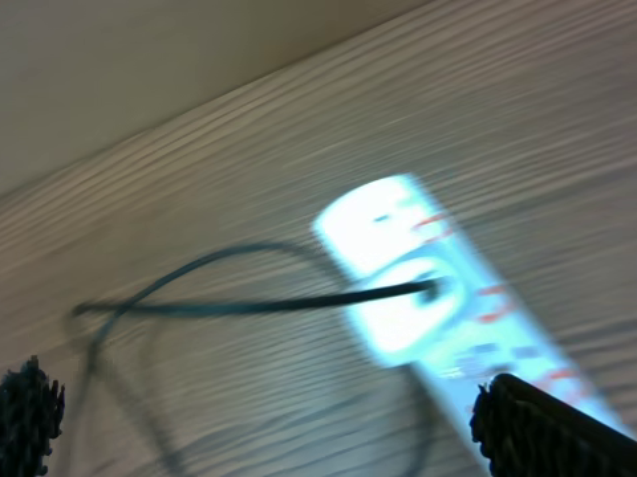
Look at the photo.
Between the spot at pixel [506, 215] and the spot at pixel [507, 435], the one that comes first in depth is the spot at pixel [507, 435].
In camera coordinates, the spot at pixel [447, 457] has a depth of 10.4 inches.
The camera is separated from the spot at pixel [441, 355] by 10.0 inches.
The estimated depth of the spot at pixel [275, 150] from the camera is 13.2 inches.
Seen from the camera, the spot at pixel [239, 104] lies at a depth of 13.9 inches.
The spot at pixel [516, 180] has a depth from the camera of 11.5 inches.
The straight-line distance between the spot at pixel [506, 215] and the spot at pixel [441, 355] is 4.0 inches.
